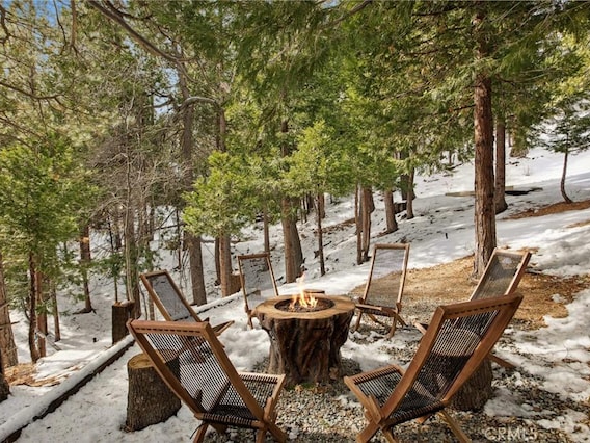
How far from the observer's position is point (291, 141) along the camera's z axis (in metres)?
11.4

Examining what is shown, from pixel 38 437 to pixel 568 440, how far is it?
13.6 ft

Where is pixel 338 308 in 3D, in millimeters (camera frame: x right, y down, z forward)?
(448, 911, 3795)

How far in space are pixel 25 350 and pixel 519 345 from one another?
1359 cm

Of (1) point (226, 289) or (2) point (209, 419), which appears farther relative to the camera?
(1) point (226, 289)

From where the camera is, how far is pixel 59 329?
13028mm

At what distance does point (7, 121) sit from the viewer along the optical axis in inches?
270

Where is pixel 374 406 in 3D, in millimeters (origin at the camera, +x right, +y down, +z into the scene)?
(545, 1272, 2503)

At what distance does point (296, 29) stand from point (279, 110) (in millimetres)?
1325

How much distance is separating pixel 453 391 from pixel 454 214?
589 inches

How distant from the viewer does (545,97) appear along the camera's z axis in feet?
25.5

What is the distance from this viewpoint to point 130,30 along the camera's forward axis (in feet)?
16.4

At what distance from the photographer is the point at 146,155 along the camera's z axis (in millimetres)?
9591

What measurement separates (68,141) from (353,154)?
769cm

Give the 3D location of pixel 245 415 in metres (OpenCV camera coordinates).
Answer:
(-0.36, 1.39, 2.56)

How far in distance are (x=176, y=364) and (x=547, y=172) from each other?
25.4m

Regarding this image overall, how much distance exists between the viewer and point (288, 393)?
11.6ft

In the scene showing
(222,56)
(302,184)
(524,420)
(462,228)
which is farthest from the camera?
(462,228)

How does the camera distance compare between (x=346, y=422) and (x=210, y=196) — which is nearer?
(x=346, y=422)

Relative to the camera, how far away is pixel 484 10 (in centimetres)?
489

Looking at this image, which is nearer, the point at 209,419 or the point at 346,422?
the point at 209,419

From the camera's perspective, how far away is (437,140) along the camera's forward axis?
26.2 ft

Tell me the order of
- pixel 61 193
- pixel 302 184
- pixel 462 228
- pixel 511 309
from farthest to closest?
pixel 462 228, pixel 302 184, pixel 61 193, pixel 511 309
